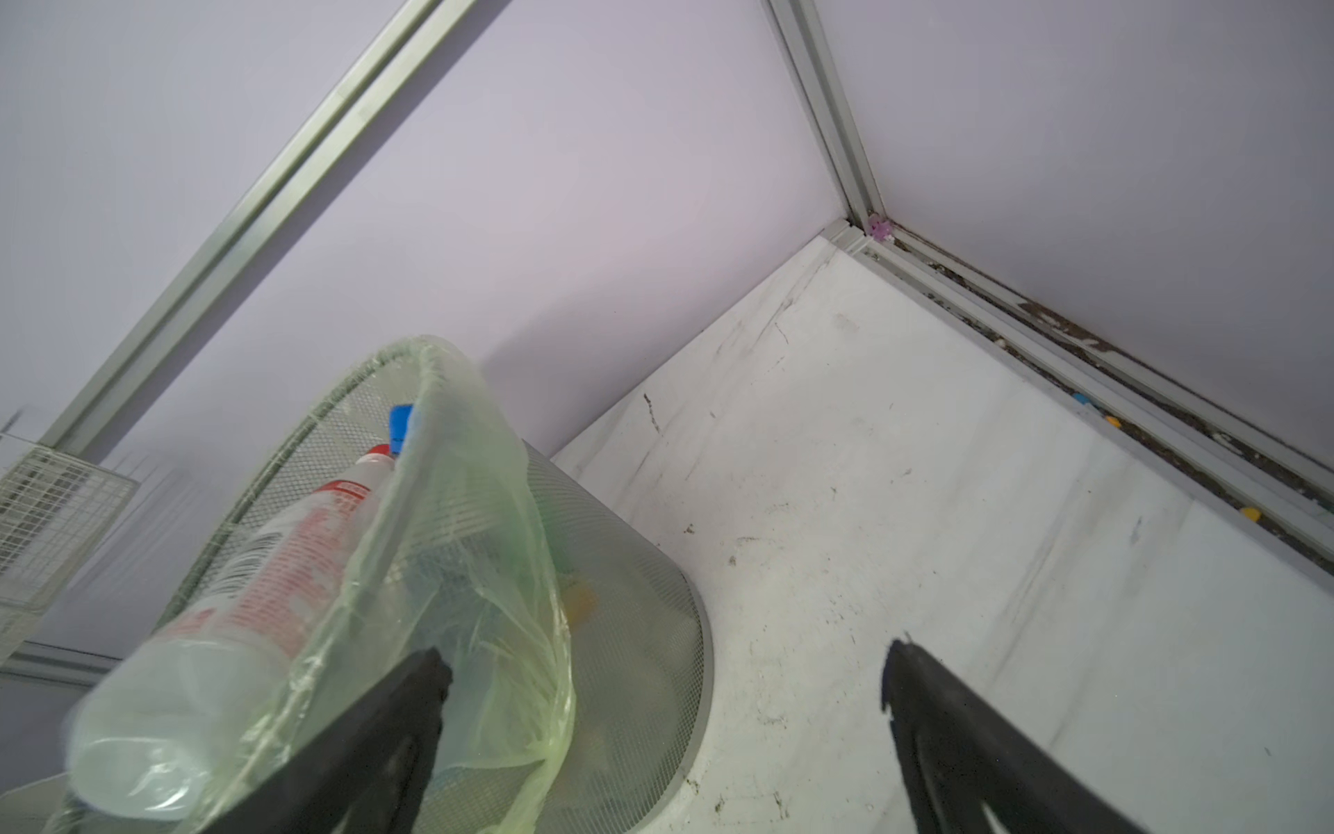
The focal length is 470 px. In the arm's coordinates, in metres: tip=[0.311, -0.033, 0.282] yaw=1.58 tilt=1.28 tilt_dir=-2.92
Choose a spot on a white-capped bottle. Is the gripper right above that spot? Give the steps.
White-capped bottle: at (164, 716)
Where the gripper would land: (947, 804)
Offset right in the picture ≈ -0.174 m
Offset up in the picture ≈ 0.007 m
Picture right, in the arm's axes = (cos(yaw), sin(yaw)) = (cos(1.58), sin(1.58)) = (-0.009, 1.000)
Picture up, in the arm's axes = (-sin(yaw), cos(yaw)) = (-1.000, -0.009)
Move = offset right × picture right + offset up × picture up = -0.174 × (-0.009, 1.000) + 0.007 × (-1.000, -0.009) = (-0.005, -0.174) m
Target = tip + move = (0.311, -0.033) + (-0.005, -0.174) = (0.306, -0.207) m
Length of the move = √((-0.005)² + (-0.174)²) = 0.174 m
Lined up (within 0.02 m)? 0.174 ≥ 0.02, so no
